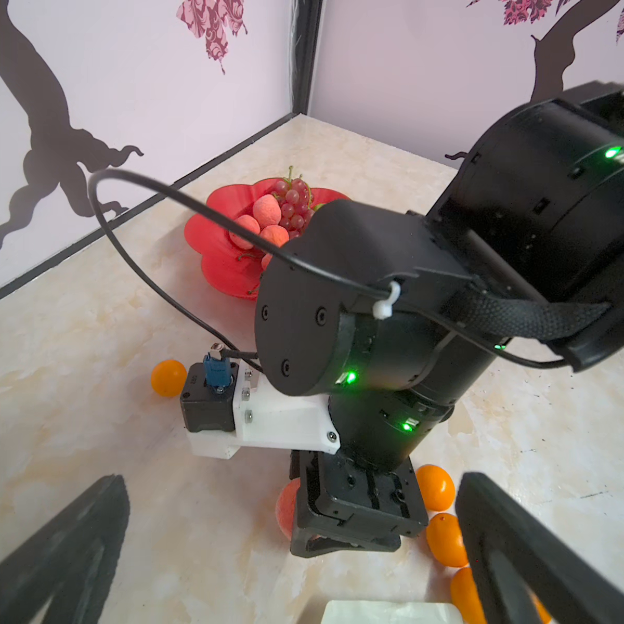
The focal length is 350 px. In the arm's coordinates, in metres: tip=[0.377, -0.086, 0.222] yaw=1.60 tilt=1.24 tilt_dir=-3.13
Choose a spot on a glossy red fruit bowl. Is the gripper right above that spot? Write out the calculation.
Glossy red fruit bowl: pixel (230, 267)
Where the gripper would land: (267, 599)
Offset right in the image ≈ -0.059 m
Offset up in the image ≈ 0.314 m
Image right, in the arm's axes = (cos(yaw), sin(yaw)) = (cos(1.60), sin(1.60)) = (-0.029, 1.000)
Image up, in the arm's axes = (-sin(yaw), cos(yaw)) = (-1.000, -0.029)
Move = offset right * image right + offset up * image up = -0.059 * (-0.029, 1.000) + 0.314 * (-1.000, -0.029) = (-0.312, -0.068) m
Goal = tip + move = (0.377, -0.086) + (-0.312, -0.068) = (0.065, -0.154) m
Distance to move = sqrt((-0.312)^2 + (-0.068)^2) = 0.319 m
Lined up (within 0.02 m)? 0.319 >= 0.02, so no
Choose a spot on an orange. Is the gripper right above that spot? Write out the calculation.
Orange: pixel (438, 490)
Where the gripper would land: (267, 599)
Offset right in the image ≈ 0.136 m
Offset up in the image ≈ 0.062 m
Image right, in the arm's axes = (cos(yaw), sin(yaw)) = (cos(1.60), sin(1.60)) = (-0.029, 1.000)
Image up, in the arm's axes = (-sin(yaw), cos(yaw)) = (-1.000, -0.029)
Move = offset right * image right + offset up * image up = 0.136 * (-0.029, 1.000) + 0.062 * (-1.000, -0.029) = (-0.066, 0.134) m
Goal = tip + move = (0.377, -0.086) + (-0.066, 0.134) = (0.311, 0.048) m
Distance to move = sqrt((-0.066)^2 + 0.134^2) = 0.149 m
Lined up (within 0.02 m)? 0.149 >= 0.02, so no
